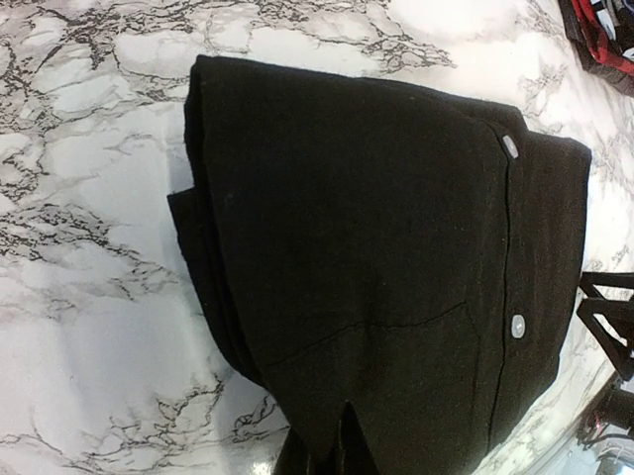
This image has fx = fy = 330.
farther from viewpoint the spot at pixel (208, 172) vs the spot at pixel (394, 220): The spot at pixel (394, 220)
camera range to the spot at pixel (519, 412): 216 mm
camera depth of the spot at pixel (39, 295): 97 mm
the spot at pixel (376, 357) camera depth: 139 mm
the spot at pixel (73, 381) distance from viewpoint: 104 mm
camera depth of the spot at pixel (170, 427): 122 mm
